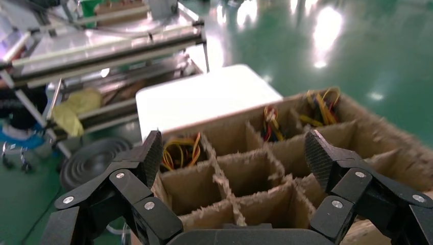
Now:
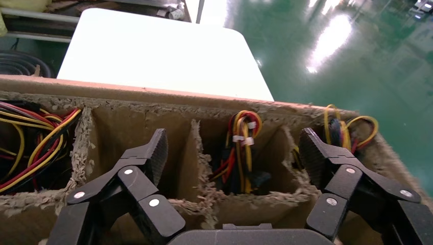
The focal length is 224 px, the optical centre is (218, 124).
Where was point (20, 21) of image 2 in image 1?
[89, 120]
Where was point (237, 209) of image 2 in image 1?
[279, 150]
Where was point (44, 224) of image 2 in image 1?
[206, 177]
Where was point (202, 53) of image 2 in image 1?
[225, 90]
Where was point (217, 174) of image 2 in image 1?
[265, 140]
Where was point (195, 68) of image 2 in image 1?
[225, 102]
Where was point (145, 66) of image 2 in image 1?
[192, 113]
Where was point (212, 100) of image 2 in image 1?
[250, 110]
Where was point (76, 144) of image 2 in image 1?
[204, 146]
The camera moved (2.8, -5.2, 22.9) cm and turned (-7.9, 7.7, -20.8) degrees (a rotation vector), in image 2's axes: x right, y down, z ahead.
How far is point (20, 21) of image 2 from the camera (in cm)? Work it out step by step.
In image 1: (89, 120)
Lens distortion: small
Without the rotation = (89, 120) rotated by (7.9, -7.7, 20.8) degrees = (59, 30)
Shift in x = 59 - 20 = 39 px
Pixels from centre = 59 - 218 = -159 px
Depth = (focal length * move right - pixels from centre * move ahead) / shift = (224 * 2.8 - (-159) * 22.9) / 39 = (627.2 - (-3641.1)) / 39 = 4268.3 / 39 = 109.4 cm
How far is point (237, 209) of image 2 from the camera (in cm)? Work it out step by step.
In image 1: (279, 150)
Lens distortion: small
Without the rotation = (279, 150) rotated by (7.9, -7.7, 20.8) degrees = (241, 133)
Shift in y = 133 - 209 = -76 px
Pixels from centre = 133 - 124 = 9 px
Depth = (focal length * move down - pixels from centre * move ahead) / shift = (224 * (-5.2) - 9 * 22.9) / (-76) = (-1164.8 - 206.1) / (-76) = -1370.9 / (-76) = 18.0 cm
